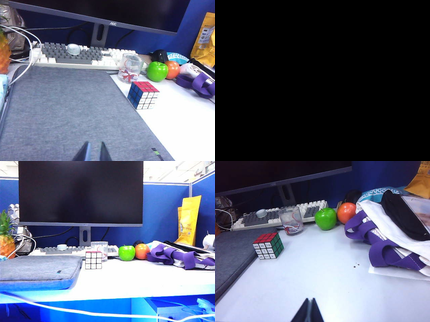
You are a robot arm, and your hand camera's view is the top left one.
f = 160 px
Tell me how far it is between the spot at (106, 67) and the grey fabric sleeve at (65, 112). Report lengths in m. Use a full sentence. Taking depth into account, the spot at (106, 67) and the grey fabric sleeve at (65, 112) are 0.285 m apart.
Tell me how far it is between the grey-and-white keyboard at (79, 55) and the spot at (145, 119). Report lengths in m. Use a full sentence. Taking depth into account, the grey-and-white keyboard at (79, 55) and the spot at (145, 119) are 0.323 m apart.
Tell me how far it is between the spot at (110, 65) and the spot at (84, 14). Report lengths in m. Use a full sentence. Taking depth into account, the spot at (110, 65) and the spot at (84, 14) are 0.192 m apart.
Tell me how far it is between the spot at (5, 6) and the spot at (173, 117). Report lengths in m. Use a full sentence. Taking depth into account, the spot at (5, 6) and the spot at (173, 117) are 0.558 m apart.
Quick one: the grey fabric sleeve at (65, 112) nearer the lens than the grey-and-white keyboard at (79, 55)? Yes.
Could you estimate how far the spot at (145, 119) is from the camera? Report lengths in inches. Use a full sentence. The spot at (145, 119) sits 15.5 in from the camera.
